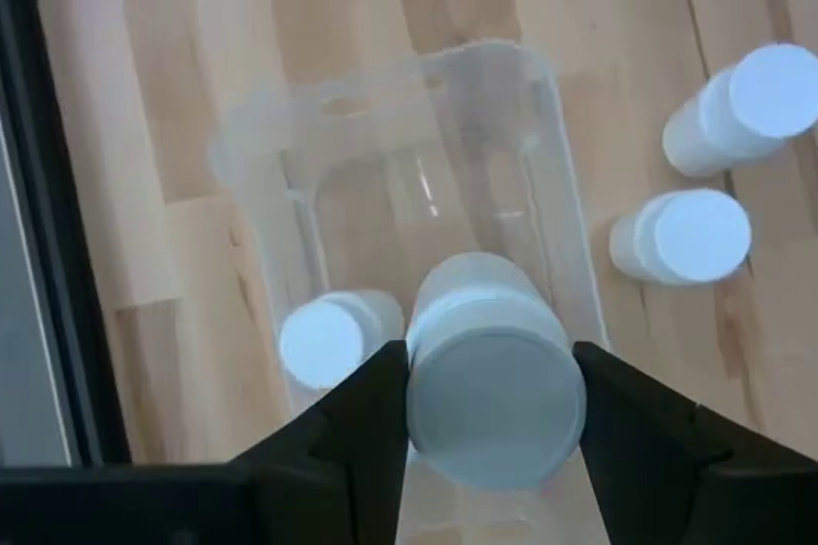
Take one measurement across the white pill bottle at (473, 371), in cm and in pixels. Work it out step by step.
True size ≈ 3.2 cm
Edge pixels: (410, 371), (580, 371)
Apparent size = 580 - 410 = 170 px
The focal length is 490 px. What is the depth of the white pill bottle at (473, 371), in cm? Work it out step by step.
Distance = focal length * true size / apparent size = 490 * 3.2 / 170 = 9.2 cm
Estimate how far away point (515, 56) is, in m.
0.261
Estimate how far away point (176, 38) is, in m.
0.280
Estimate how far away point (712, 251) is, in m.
0.184
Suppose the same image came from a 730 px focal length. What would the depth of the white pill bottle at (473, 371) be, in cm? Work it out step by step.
Distance = focal length * true size / apparent size = 730 * 3.2 / 170 = 13.7 cm
